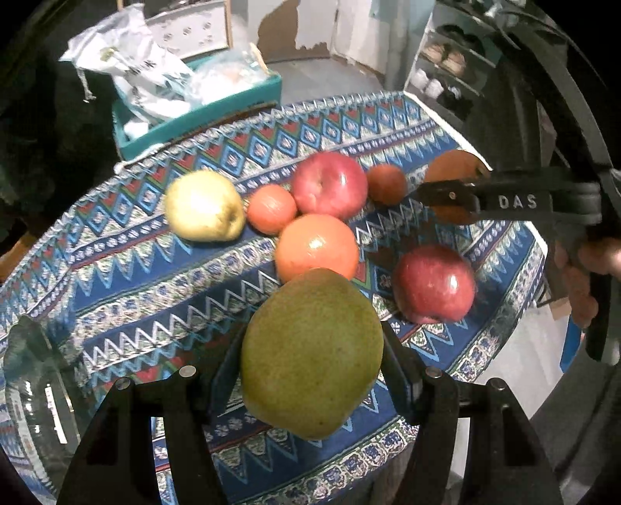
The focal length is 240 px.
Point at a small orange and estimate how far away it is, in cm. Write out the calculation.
Pixel: (318, 241)
Endpoints: (276, 249), (357, 245)
Span in pixels = sqrt((357 - 276)^2 + (249 - 245)^2) = 81 px
Physical span ≈ 6.2 cm
Depth = focal length * physical span / span in pixels = 240 * 6.2 / 81 = 18.4 cm
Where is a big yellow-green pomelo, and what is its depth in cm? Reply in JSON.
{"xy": [313, 344], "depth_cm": 7.7}
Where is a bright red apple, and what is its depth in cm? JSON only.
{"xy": [328, 183], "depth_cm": 19.3}
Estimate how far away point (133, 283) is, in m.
0.178
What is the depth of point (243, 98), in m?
0.366
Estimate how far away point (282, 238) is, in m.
0.176
